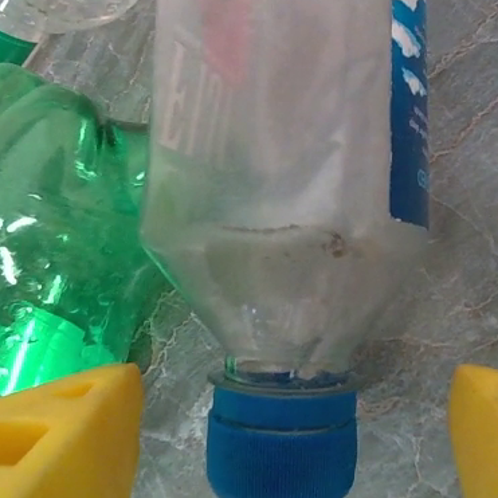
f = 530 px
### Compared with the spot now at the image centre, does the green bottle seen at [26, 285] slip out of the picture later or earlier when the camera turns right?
Earlier.

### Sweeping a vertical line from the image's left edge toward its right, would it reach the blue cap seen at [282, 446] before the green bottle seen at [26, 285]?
No.

